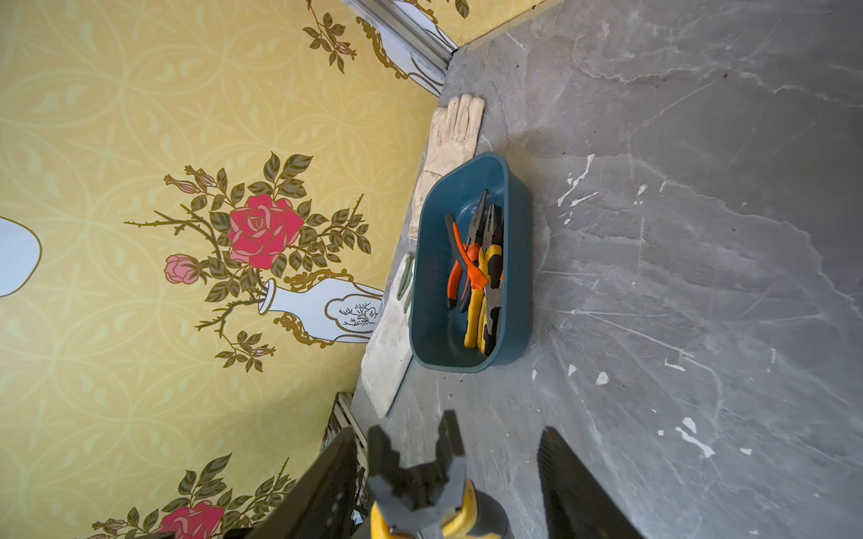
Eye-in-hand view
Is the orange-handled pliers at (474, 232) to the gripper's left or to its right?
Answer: Right.
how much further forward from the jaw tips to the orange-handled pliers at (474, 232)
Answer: 33.2cm.
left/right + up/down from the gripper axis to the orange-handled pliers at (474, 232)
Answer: 4.5cm right and 5.4cm down.
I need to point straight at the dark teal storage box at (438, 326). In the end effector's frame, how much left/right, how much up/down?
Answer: 0.4cm left and 16.8cm down.
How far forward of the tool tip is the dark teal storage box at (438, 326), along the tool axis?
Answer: 28.6cm.
